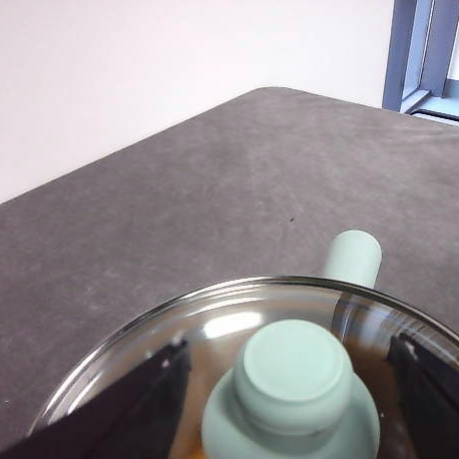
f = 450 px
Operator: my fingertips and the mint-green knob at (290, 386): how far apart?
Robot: Close to 1.4 cm.
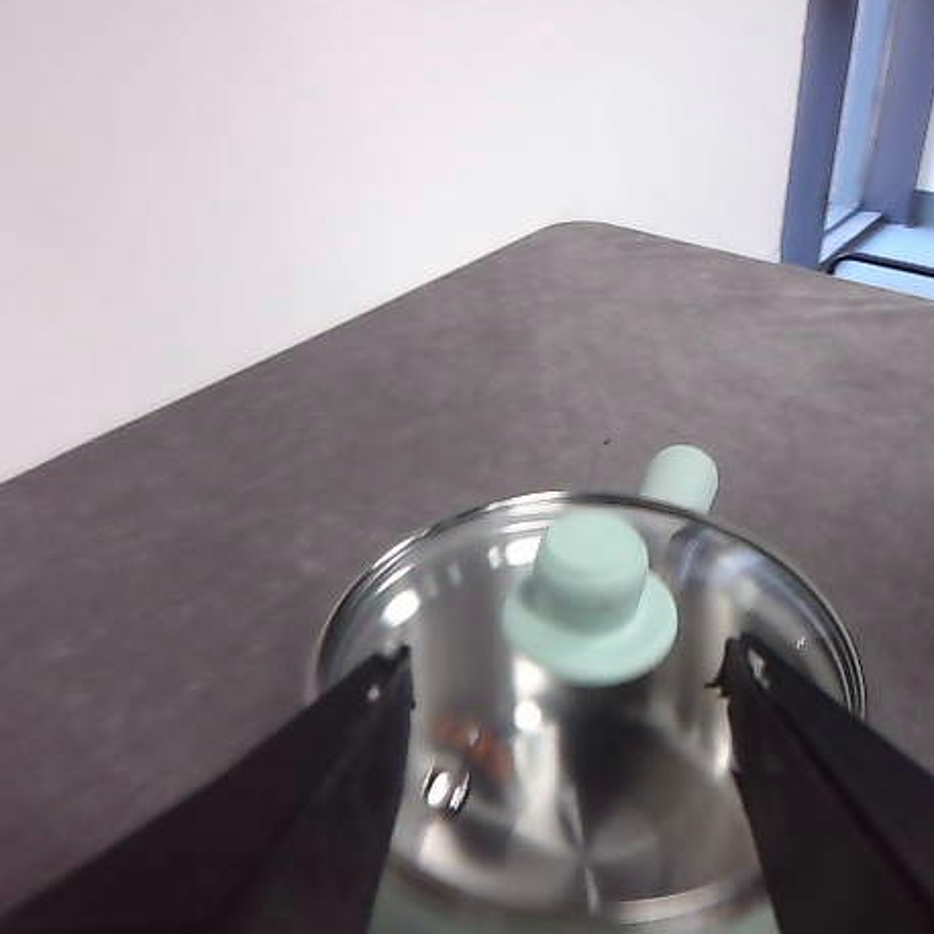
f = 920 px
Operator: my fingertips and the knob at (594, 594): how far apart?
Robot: Close to 12.2 cm.
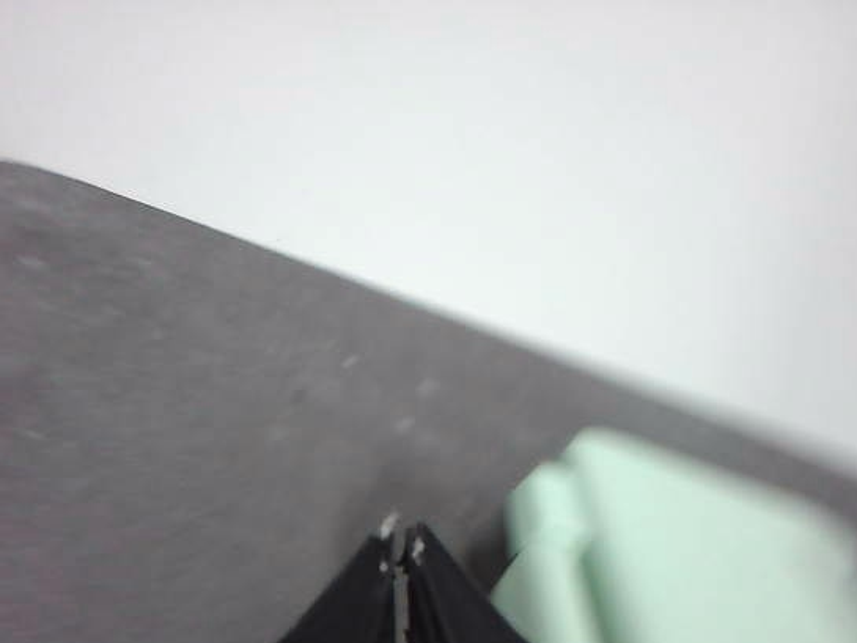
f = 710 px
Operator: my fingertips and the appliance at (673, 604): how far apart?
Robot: Close to 16.9 cm.
